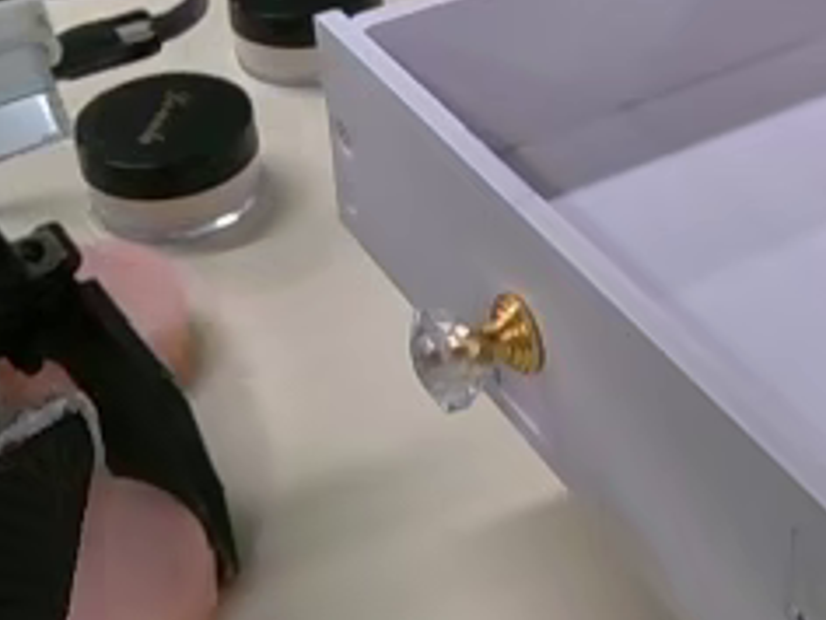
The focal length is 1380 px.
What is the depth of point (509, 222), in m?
0.21
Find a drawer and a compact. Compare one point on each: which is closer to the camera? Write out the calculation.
Drawer: at (796, 215), depth ≈ 25.9 cm
Compact: at (166, 145), depth ≈ 38.6 cm
Comparison: 25.9 < 38.6
Answer: drawer
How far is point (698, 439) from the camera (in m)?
0.17
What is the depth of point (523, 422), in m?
0.23
